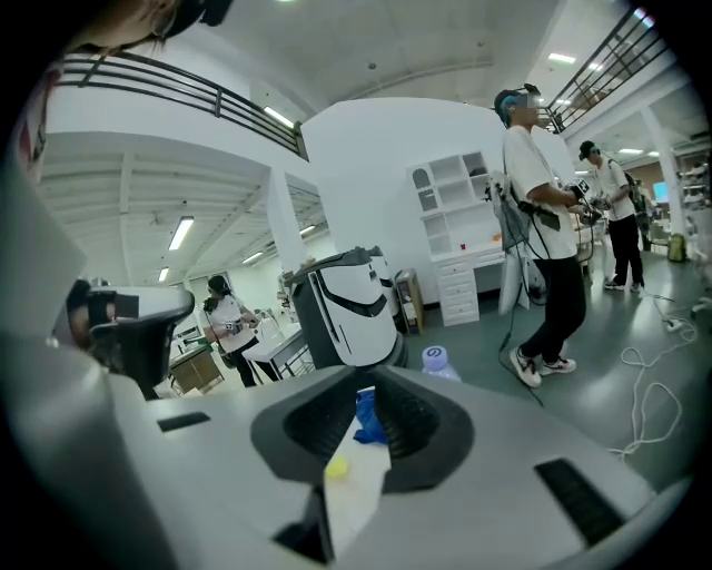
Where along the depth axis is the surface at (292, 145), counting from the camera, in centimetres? I'd estimate 221.8 centimetres.
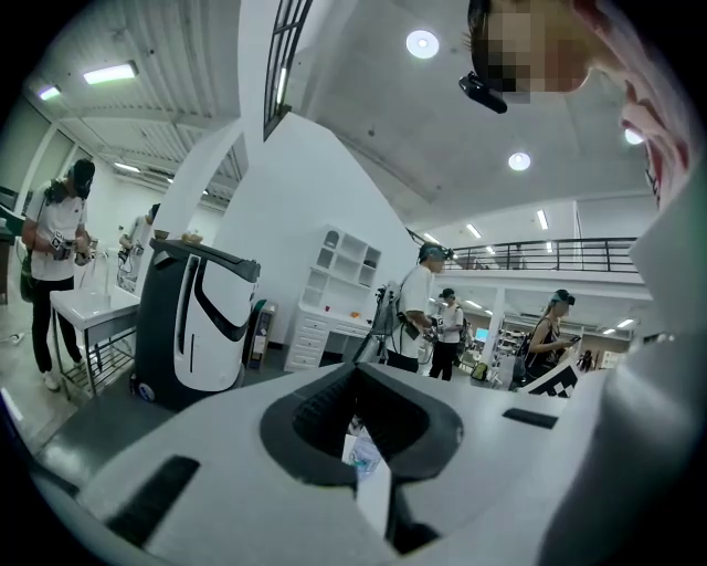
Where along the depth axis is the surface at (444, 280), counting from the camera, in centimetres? I'd estimate 513.6 centimetres.
